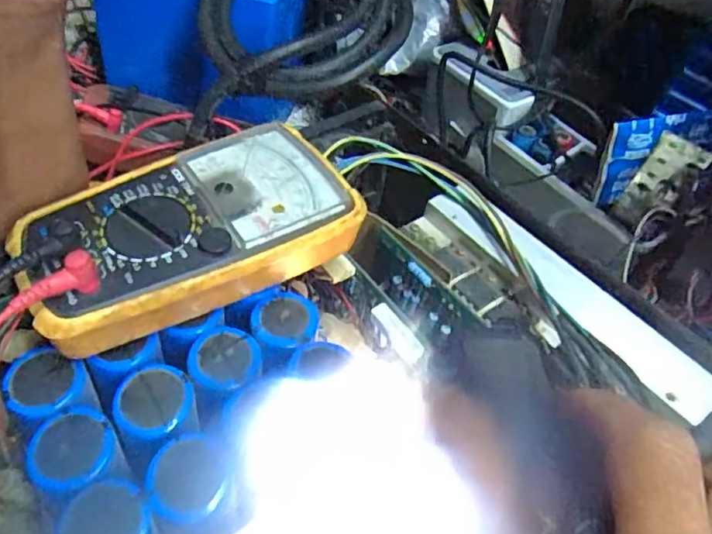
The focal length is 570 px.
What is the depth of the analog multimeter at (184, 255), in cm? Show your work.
Endpoints: (30, 314), (356, 190)
Real size ≈ 17.6 cm
Size in pixels = √((356 − 30)² + (314 − 190)²) = 349 px
Distance from the camera = focal length × real size / size in pixels = 570 × 17.6 / 349 = 28.7 cm
